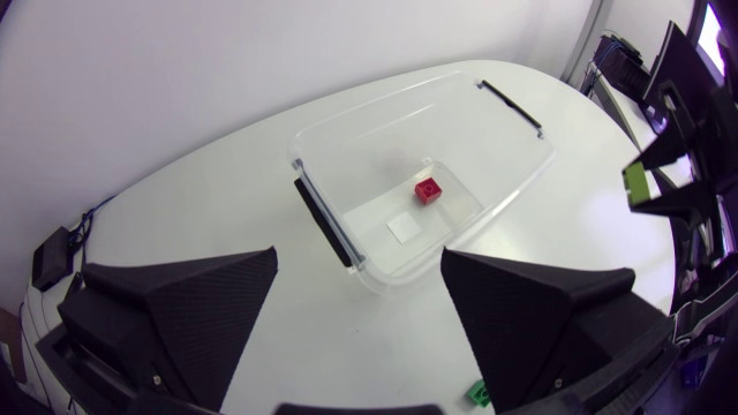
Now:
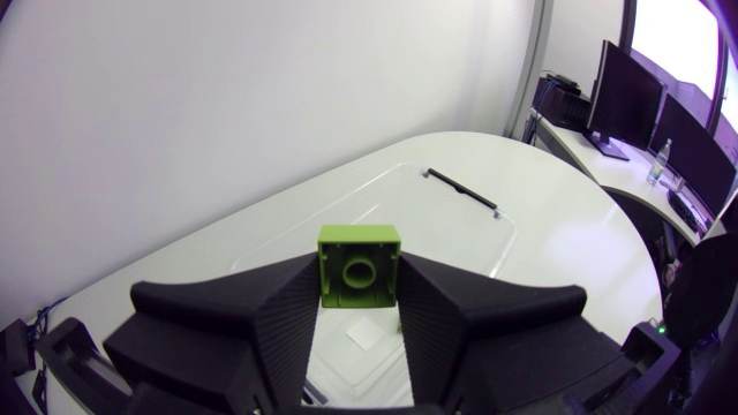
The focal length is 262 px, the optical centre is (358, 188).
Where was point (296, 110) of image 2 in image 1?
[361, 16]
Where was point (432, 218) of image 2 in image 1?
[482, 128]
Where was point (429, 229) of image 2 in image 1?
[477, 139]
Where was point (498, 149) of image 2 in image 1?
[555, 91]
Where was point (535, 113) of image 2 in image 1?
[595, 69]
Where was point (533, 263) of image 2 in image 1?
[567, 203]
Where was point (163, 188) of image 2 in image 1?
[225, 82]
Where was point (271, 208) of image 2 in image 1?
[329, 105]
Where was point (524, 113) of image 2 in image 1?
[583, 63]
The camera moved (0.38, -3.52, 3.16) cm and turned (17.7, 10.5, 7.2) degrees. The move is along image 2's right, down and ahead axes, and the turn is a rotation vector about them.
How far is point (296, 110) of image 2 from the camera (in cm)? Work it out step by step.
Same point in image 1: (361, 16)
Lens distortion: too large to triangulate
Estimated depth: about 50.7 cm
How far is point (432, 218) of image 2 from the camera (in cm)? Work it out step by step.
Same point in image 1: (482, 128)
Lens distortion: too large to triangulate
Estimated depth: about 36.7 cm
